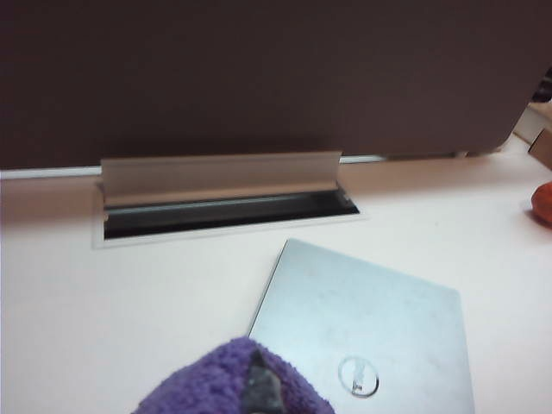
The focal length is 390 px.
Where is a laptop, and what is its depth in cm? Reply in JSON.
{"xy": [373, 334], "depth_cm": 43.1}
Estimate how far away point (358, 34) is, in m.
0.579
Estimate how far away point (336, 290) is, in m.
0.474
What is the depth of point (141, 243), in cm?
51.0
